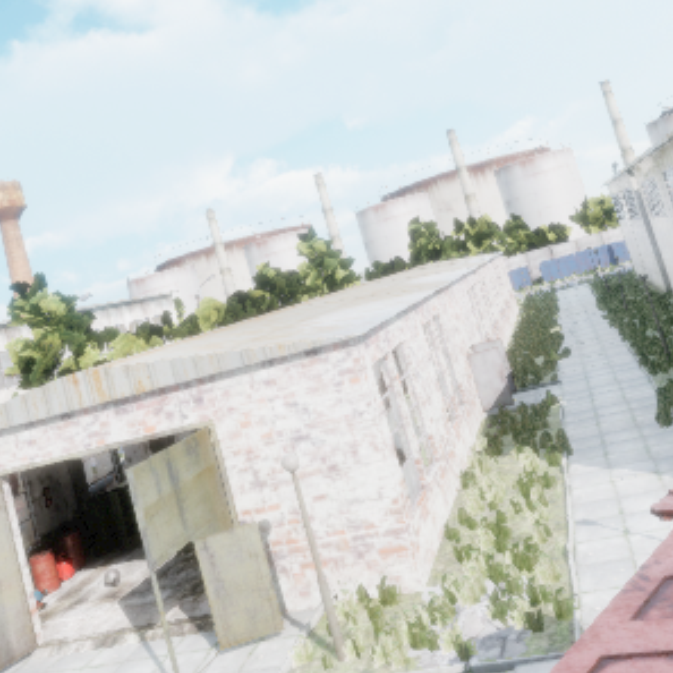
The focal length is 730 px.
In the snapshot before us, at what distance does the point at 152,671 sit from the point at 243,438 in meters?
4.49

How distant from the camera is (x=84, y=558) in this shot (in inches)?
919

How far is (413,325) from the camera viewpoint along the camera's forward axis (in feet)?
66.5

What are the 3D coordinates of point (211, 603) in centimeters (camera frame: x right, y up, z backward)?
(-233, -482, -1473)

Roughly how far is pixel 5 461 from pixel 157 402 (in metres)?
4.20

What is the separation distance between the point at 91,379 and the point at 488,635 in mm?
9344

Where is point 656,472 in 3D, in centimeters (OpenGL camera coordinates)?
(728, -293, -1731)

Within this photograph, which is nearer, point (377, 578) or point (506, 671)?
point (506, 671)

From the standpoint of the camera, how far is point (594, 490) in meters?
17.4

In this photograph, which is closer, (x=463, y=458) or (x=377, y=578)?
(x=377, y=578)

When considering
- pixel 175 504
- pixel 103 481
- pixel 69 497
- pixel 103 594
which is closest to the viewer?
pixel 175 504

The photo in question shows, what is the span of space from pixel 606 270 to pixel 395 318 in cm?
5974

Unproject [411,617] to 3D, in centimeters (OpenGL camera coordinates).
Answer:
(135, -486, -1414)

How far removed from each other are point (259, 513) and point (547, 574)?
571 cm

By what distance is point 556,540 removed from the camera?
15.5 meters

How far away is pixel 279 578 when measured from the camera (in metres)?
15.9

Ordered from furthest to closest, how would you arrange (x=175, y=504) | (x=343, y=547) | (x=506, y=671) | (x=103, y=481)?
(x=103, y=481), (x=343, y=547), (x=175, y=504), (x=506, y=671)

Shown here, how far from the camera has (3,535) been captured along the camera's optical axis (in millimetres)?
17467

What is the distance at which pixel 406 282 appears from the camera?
3312 centimetres

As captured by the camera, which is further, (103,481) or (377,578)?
(103,481)

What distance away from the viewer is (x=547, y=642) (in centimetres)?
1206

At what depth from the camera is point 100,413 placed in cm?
1655

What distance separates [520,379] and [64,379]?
19.7 metres
